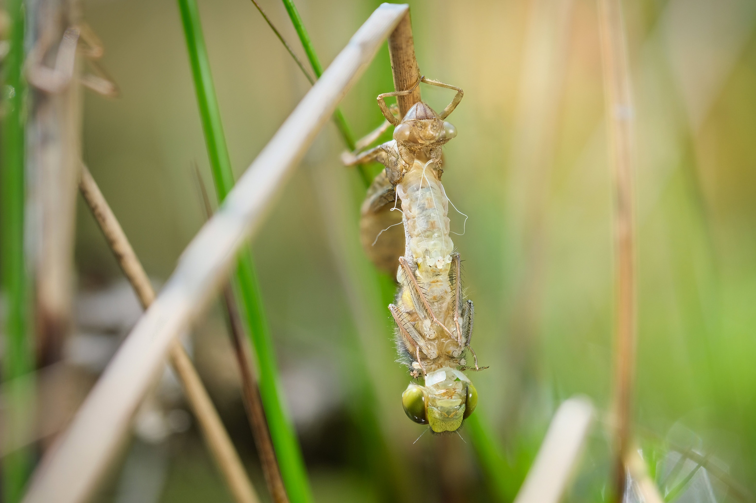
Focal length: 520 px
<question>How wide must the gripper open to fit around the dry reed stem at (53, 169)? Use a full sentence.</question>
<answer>A gripper closing on the dry reed stem at (53, 169) needs an opening of about 0.2 inches.</answer>
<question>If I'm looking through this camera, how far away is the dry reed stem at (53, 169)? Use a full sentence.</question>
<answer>The camera's distance to the dry reed stem at (53, 169) comes out to 2.5 inches.</answer>
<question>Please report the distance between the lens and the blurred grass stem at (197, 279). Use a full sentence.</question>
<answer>The z-distance from the camera to the blurred grass stem at (197, 279) is 1.9 inches.</answer>
